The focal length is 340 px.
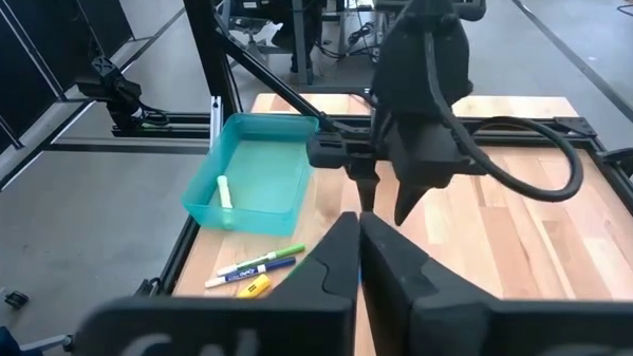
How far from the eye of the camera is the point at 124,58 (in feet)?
10.36

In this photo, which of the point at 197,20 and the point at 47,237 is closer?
the point at 197,20

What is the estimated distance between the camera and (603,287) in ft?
1.51

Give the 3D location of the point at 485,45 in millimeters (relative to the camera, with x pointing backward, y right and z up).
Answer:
(-2798, 1399, 1092)

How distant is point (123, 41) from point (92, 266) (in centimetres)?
262.6

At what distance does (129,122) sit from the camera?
795 millimetres

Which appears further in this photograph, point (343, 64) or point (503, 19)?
point (503, 19)

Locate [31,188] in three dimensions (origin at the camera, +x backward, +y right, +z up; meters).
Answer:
(-1.975, -1.615, -0.060)

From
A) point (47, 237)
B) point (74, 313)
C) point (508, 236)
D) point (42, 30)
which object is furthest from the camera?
point (42, 30)

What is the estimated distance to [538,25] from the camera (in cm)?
305.9

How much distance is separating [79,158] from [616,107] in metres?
3.36

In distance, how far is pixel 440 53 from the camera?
0.23 meters

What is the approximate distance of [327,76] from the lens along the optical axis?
92.60 inches

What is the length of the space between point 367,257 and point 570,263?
548mm

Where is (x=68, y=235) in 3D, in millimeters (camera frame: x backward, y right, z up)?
(-1702, -1214, -279)

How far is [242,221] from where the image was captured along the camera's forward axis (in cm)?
55.3

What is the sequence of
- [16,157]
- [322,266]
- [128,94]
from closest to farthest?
[322,266]
[128,94]
[16,157]

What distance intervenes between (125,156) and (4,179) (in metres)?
0.68

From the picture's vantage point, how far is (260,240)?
56.3cm

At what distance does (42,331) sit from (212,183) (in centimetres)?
126.1

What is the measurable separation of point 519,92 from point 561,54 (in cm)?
74.8

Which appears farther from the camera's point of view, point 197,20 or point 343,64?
point 343,64

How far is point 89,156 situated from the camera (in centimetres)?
215.5
